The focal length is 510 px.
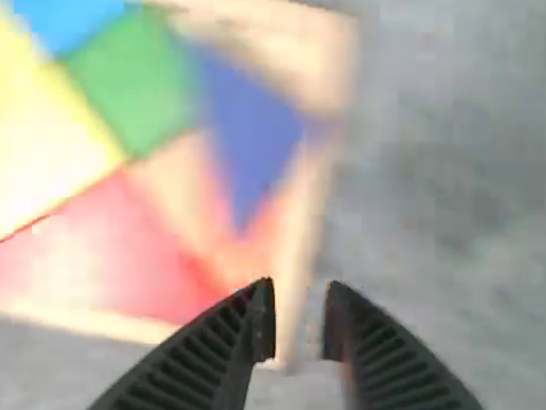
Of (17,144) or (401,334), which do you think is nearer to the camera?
(401,334)

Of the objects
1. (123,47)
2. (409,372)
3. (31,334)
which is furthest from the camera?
(31,334)

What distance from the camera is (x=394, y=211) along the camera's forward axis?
17.6 cm

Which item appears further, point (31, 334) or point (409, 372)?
point (31, 334)

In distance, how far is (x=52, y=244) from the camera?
0.565ft

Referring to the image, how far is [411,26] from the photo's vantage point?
0.165 meters

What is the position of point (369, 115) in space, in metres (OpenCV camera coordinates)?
(0.032, -0.030, 0.171)

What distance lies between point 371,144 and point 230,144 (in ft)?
0.155

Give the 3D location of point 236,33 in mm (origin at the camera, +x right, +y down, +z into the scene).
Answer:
(-11, -53, 162)

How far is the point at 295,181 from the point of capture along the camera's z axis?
166 millimetres

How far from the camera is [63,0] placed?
16.2 centimetres

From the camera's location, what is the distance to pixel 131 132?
0.542ft

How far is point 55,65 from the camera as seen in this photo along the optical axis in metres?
0.164

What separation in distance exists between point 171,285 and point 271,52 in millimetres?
82

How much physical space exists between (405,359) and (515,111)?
10.7 cm

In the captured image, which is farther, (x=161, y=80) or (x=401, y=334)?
(x=161, y=80)

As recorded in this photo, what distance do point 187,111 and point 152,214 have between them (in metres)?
0.035

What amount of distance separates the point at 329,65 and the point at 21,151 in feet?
0.325

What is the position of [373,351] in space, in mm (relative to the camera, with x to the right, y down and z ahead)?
(20, 29, 102)

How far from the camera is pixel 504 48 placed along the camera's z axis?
0.540 ft

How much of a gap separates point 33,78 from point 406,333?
133 millimetres

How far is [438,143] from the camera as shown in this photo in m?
0.171

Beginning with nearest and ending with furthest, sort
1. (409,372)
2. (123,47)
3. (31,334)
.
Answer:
(409,372) → (123,47) → (31,334)
